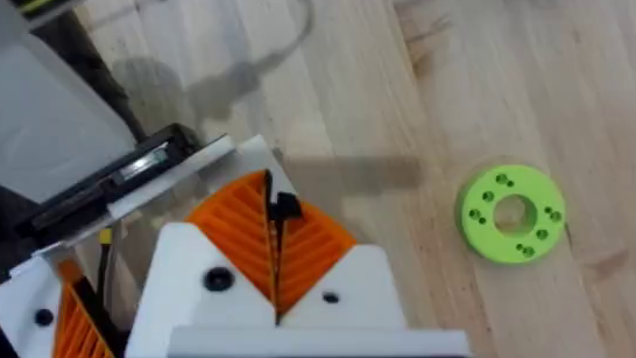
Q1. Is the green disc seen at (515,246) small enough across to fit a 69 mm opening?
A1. no

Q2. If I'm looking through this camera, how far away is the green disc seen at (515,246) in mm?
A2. 372 mm

